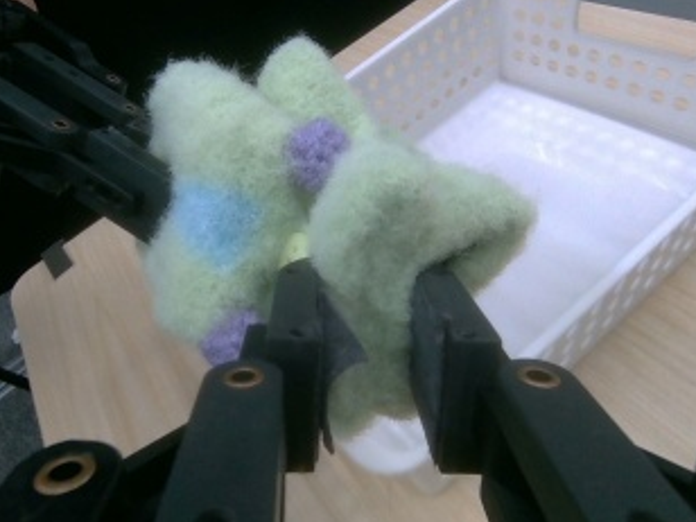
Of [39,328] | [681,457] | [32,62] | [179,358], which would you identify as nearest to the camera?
[32,62]

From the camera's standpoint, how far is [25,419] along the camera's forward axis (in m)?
1.124

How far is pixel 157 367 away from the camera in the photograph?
12.70 inches

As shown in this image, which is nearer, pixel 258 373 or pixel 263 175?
pixel 258 373

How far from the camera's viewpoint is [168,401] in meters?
0.304

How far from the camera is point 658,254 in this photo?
0.215m

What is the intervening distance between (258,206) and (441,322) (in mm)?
41

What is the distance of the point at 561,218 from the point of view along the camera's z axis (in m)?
0.305

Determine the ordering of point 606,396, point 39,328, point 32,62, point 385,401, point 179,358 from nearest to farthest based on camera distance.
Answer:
point 385,401
point 32,62
point 606,396
point 179,358
point 39,328

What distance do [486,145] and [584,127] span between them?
2.47 inches

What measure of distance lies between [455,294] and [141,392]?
292mm

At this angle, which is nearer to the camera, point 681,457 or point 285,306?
point 285,306

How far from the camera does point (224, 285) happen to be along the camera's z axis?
0.094 meters

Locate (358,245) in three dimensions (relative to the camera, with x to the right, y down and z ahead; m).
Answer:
(0.002, -0.003, 0.081)

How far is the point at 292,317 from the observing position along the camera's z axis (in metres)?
0.071

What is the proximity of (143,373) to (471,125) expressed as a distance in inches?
11.64

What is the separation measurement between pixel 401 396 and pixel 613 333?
206mm

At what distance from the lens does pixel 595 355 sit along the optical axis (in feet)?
0.824

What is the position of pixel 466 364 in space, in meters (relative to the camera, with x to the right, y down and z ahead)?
(0.016, 0.014, 0.068)

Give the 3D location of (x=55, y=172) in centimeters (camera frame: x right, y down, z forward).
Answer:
(-8.7, -2.6, 13.9)

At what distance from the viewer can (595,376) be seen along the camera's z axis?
9.64 inches

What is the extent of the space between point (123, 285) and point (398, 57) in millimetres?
268

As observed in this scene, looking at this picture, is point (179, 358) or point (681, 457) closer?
point (681, 457)
